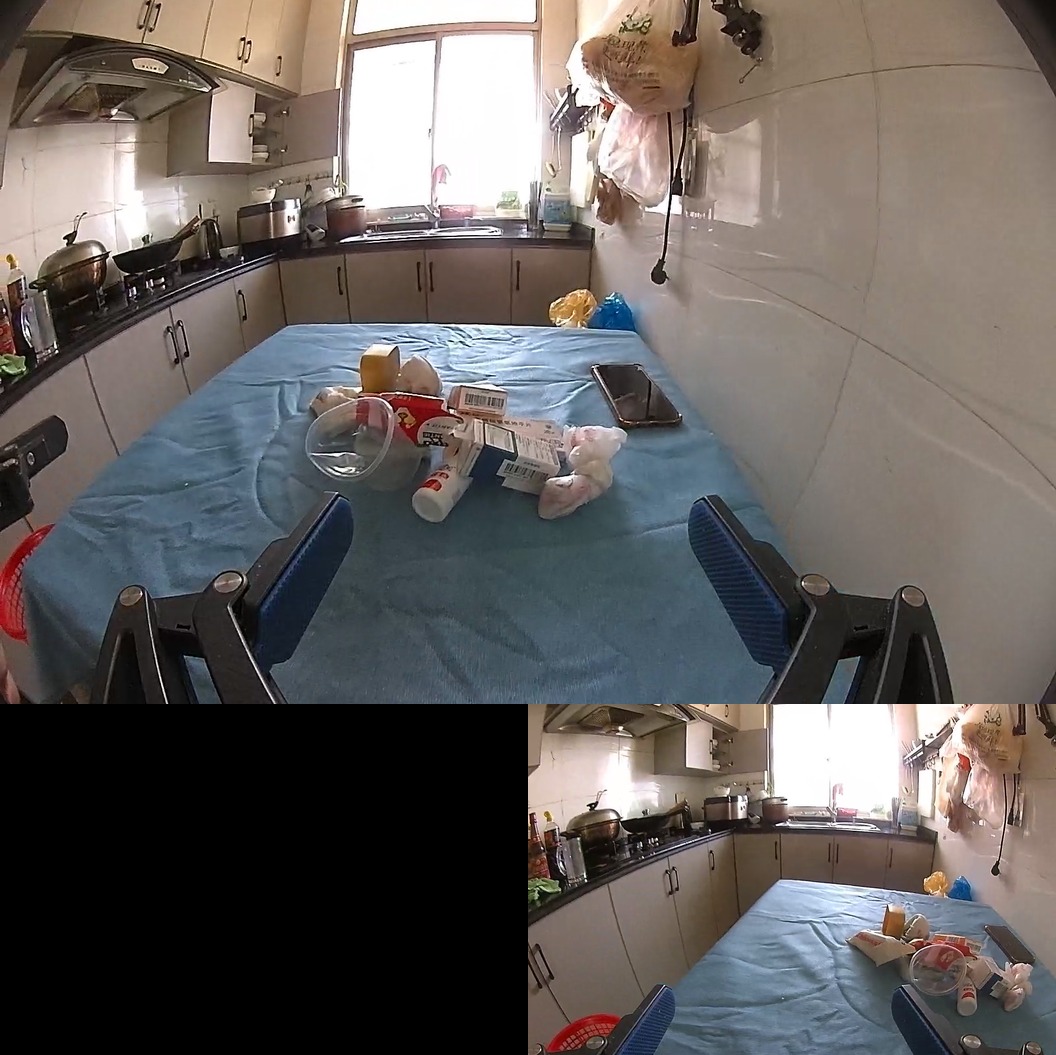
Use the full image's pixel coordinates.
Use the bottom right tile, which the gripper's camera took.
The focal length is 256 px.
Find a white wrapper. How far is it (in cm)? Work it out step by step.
Location: (875, 945)
Endpoints: (874, 963), (884, 934)
Apparent size = √((884 - 874)² + (963 - 934)²) = 31 px
Actual size ≈ 4.7 cm
Depth = focal length · actual size / apparent size = 256 · 4.7 / 31 = 38.8 cm
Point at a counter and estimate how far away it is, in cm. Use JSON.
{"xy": [593, 884], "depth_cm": 70.0}
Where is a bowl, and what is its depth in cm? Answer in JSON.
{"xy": [937, 971], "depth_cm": 32.0}
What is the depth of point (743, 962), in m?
0.399
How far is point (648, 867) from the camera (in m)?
0.988
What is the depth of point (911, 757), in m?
1.477
